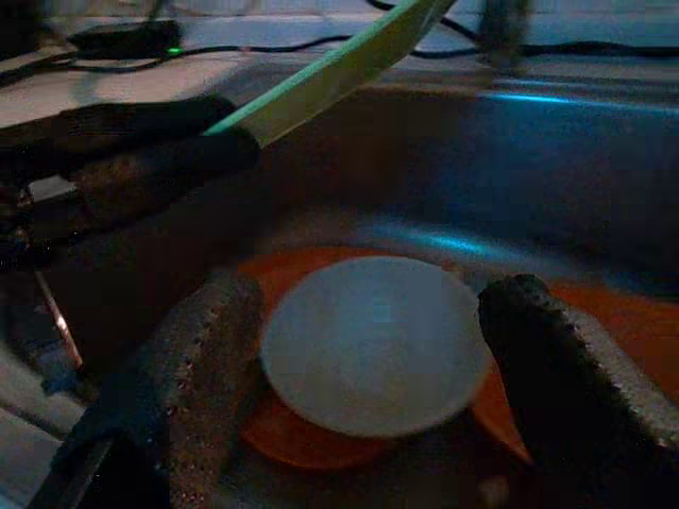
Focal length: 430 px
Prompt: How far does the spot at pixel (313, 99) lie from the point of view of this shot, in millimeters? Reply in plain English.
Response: The distance from the camera to the spot at pixel (313, 99) is 144mm.

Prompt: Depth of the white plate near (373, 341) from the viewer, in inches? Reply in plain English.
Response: From the viewpoint of this photo, the white plate near (373, 341) is 13.6in away.

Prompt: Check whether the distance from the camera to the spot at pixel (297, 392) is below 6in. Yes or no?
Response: No.

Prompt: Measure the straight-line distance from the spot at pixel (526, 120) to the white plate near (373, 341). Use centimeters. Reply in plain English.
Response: The vector from the spot at pixel (526, 120) to the white plate near (373, 341) has a length of 22.4cm.

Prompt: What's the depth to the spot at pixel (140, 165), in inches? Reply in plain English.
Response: The camera is separated from the spot at pixel (140, 165) by 5.0in.

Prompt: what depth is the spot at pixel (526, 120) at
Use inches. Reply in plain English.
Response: The range from the camera to the spot at pixel (526, 120) is 13.8in.

